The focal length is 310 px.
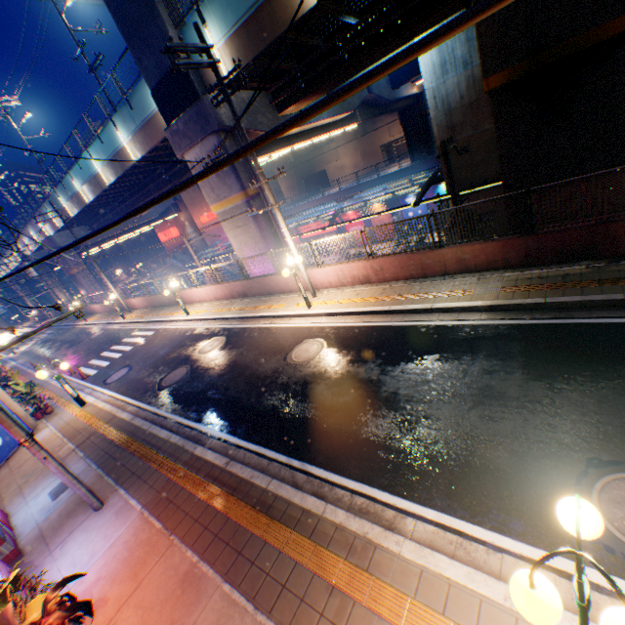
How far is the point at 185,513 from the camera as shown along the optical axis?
20.7 ft

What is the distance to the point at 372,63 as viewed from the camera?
48.3 feet

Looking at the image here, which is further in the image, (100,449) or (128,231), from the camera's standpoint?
(128,231)

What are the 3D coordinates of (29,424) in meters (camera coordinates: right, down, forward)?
(-11.78, 4.66, 13.02)

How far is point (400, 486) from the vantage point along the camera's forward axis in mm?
5301

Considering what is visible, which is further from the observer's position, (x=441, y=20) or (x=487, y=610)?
(x=441, y=20)

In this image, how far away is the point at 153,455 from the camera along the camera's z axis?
8.36 metres

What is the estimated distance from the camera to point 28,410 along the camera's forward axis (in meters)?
14.6

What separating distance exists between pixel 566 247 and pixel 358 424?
7.33 meters

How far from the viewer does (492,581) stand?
12.1 ft

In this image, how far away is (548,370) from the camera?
242 inches

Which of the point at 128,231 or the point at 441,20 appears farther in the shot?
the point at 128,231

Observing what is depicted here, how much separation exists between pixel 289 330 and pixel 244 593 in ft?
27.7

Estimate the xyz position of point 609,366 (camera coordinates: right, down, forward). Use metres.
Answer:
(5.43, 0.99, 5.71)

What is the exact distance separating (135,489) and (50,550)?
6.26 feet

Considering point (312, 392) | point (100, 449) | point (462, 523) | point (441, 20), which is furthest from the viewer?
point (441, 20)

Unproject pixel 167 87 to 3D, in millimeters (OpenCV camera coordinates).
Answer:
(-6743, -10467, 14531)

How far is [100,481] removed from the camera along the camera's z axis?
27.2 feet

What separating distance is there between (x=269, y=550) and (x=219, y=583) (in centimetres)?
87

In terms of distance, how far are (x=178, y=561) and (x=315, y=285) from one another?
421 inches

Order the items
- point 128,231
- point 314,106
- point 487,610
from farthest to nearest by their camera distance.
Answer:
point 128,231
point 487,610
point 314,106

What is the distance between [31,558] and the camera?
689cm

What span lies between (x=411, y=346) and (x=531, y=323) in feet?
9.22
